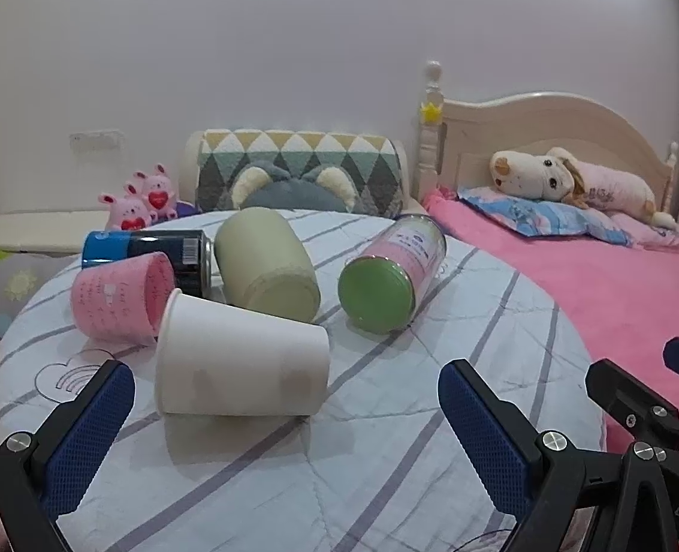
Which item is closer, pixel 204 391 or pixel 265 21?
pixel 204 391

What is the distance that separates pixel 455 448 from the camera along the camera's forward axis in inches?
7.54

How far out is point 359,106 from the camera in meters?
1.231

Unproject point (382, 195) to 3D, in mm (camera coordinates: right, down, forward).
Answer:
(140, -253, 1161)

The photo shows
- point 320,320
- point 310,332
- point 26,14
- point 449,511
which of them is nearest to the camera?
point 449,511

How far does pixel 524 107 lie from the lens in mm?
1249

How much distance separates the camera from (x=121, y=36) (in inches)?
38.38

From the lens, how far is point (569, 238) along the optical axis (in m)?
1.060

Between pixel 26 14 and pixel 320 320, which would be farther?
pixel 26 14

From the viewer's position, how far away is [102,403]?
0.081 meters

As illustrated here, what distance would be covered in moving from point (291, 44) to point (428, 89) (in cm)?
51.5

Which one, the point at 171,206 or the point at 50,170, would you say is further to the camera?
the point at 50,170

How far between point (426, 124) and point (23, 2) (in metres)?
1.777

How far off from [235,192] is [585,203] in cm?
130.6

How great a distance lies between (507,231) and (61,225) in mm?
1591

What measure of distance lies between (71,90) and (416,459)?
1.598 metres

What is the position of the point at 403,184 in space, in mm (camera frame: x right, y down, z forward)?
(216, -296, 1180)

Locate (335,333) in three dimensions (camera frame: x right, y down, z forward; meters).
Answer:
(-0.003, 0.046, 0.293)

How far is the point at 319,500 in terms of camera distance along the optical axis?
157 millimetres

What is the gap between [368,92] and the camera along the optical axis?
1.209 m

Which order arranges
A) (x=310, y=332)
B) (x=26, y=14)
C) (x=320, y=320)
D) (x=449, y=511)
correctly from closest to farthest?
(x=449, y=511) → (x=310, y=332) → (x=320, y=320) → (x=26, y=14)

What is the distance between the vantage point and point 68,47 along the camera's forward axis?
0.939 meters

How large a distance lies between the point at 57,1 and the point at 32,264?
42.56 inches
